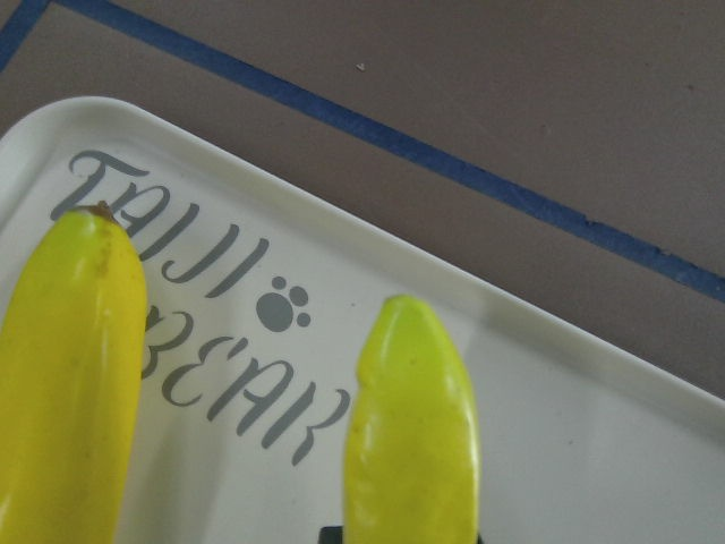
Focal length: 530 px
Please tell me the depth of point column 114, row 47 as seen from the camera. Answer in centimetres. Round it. About 21cm.
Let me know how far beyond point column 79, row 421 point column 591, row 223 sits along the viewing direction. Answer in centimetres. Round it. About 7cm.
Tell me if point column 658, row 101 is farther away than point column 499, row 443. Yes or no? Yes.
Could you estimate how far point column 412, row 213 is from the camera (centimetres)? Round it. About 20cm.
